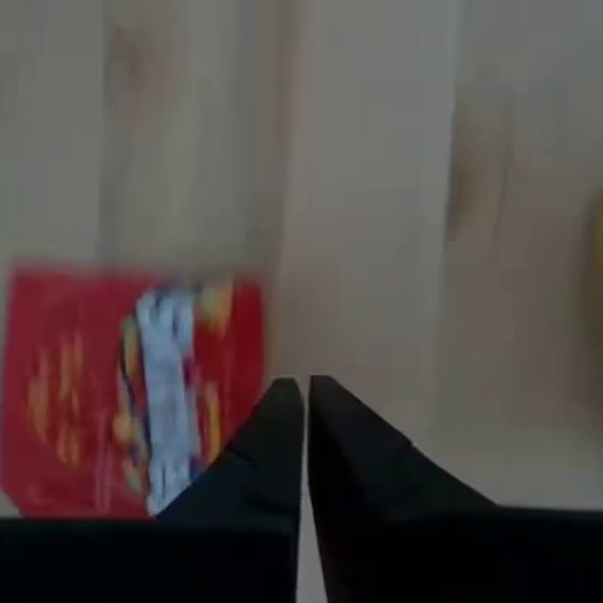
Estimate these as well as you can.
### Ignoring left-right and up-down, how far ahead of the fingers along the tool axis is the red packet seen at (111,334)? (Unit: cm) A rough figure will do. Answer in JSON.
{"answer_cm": 3}

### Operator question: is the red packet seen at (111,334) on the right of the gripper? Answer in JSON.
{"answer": false}

